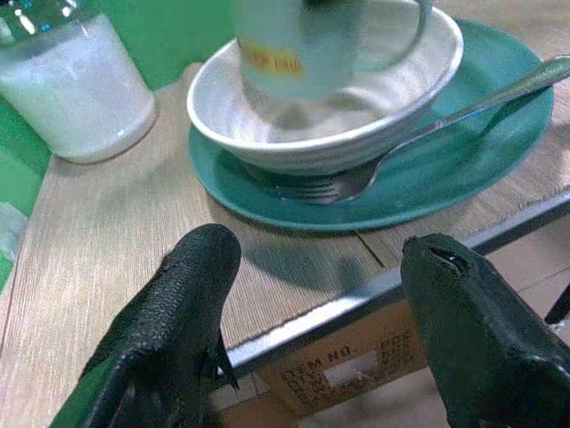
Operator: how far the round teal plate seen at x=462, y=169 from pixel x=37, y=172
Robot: 13 inches
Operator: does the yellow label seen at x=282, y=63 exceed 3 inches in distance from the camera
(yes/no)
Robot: yes
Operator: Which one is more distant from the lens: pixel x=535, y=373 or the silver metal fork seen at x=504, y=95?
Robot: the silver metal fork seen at x=504, y=95
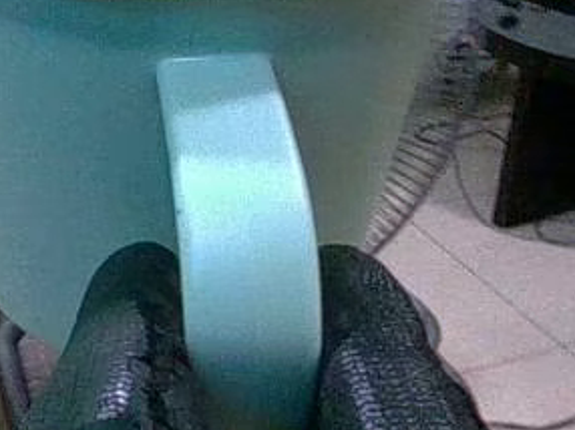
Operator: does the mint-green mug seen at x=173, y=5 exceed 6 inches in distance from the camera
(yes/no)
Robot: no
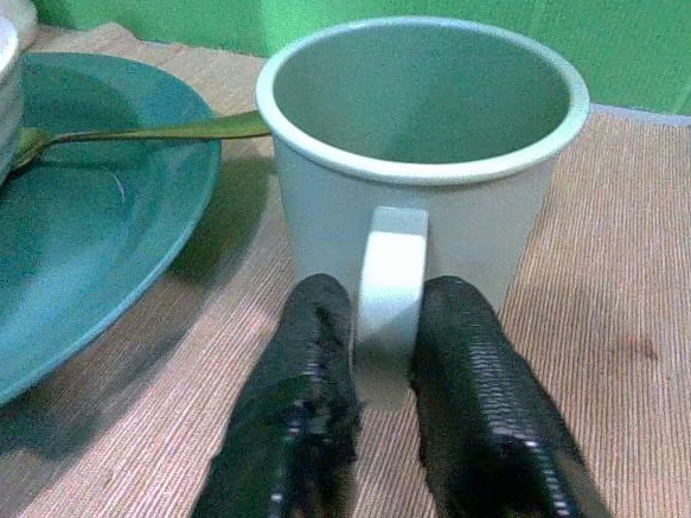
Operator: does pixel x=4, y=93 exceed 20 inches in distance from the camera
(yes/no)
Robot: no
